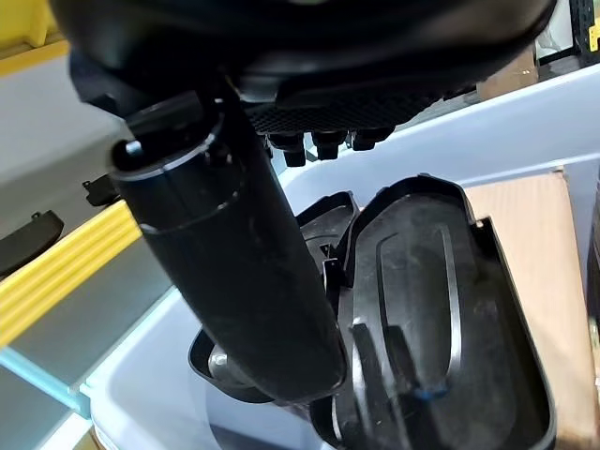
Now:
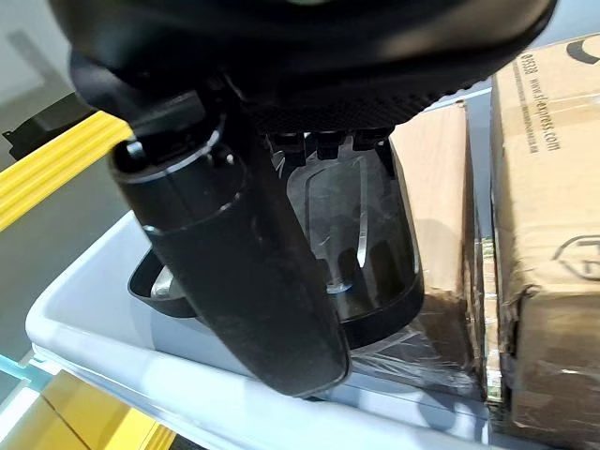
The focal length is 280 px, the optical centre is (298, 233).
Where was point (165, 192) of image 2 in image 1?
on the gripper
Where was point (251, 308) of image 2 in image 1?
on the gripper
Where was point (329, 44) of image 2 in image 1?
on the gripper
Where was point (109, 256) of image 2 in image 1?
[172, 325]
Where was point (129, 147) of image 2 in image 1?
on the gripper
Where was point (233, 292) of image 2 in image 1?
on the gripper
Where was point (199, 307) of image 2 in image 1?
on the gripper
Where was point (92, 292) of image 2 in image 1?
[153, 365]
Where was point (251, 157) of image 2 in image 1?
on the gripper
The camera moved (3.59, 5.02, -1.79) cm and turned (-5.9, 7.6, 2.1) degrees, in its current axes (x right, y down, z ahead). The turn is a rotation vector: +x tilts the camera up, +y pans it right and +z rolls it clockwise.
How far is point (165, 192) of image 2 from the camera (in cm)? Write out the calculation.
Match in image 1: it moves with the camera, so can't triangulate
Depth by eye ≈ 5.0 cm
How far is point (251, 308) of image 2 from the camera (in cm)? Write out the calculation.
Match in image 1: it moves with the camera, so can't triangulate
Depth by eye ≈ 6.5 cm
